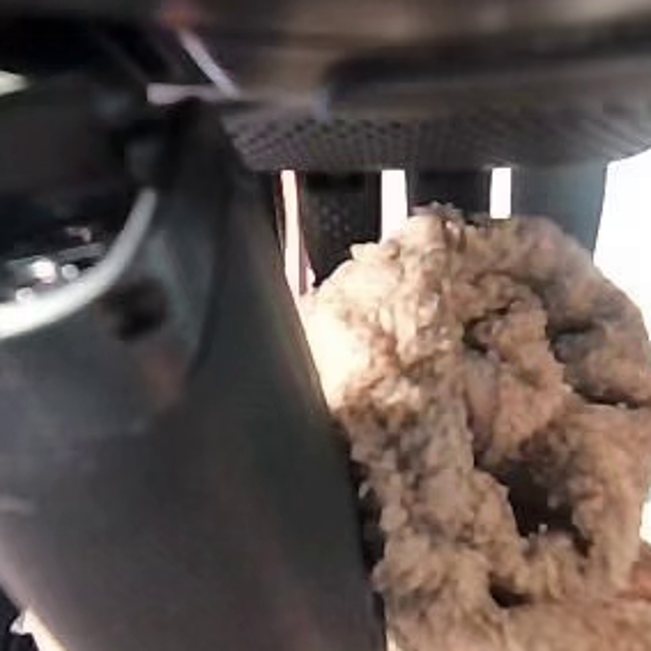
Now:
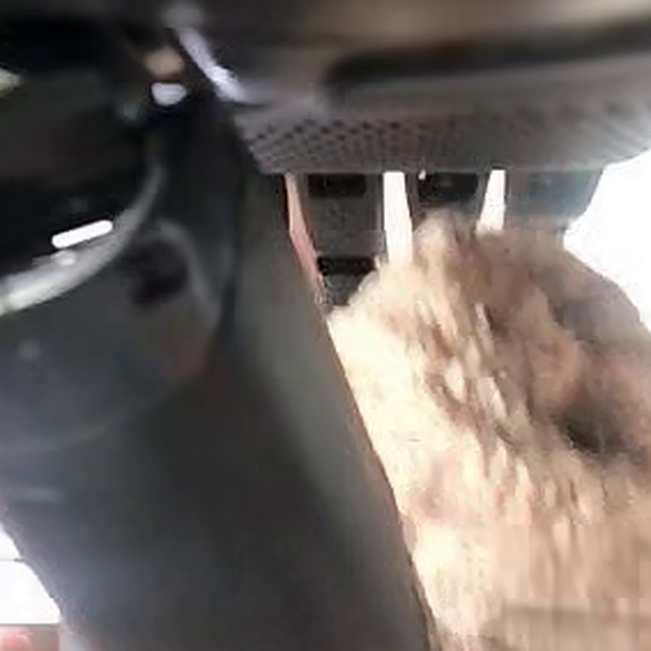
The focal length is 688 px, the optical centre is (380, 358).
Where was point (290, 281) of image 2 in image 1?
moved
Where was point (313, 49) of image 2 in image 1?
on the gripper
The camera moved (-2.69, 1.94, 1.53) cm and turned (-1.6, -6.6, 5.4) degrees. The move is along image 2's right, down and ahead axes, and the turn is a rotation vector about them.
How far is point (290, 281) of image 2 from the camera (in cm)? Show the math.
Same point in image 1: it moved, so can't triangulate
Estimated depth ≈ 6.1 cm
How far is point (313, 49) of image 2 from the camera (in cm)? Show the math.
Same point in image 1: it moves with the camera, so can't triangulate
Estimated depth ≈ 5.2 cm
